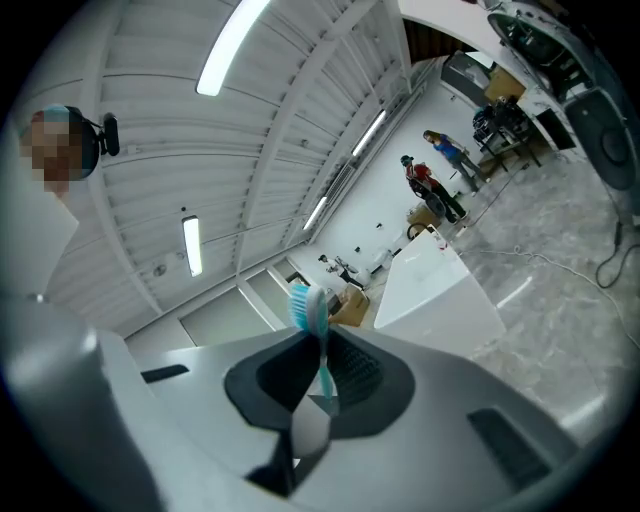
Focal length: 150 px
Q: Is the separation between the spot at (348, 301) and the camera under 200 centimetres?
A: no
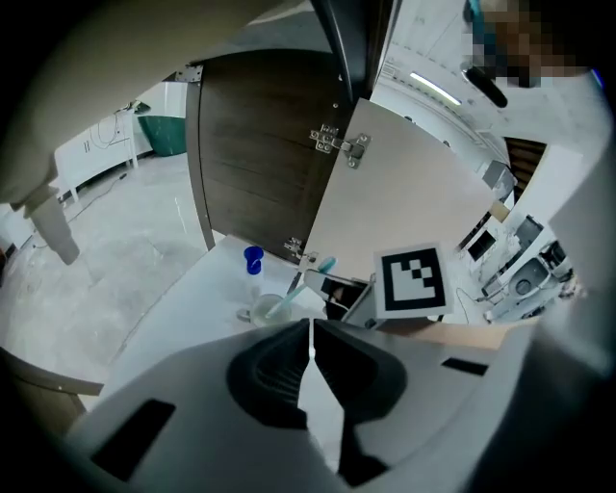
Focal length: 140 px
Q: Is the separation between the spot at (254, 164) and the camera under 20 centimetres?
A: no
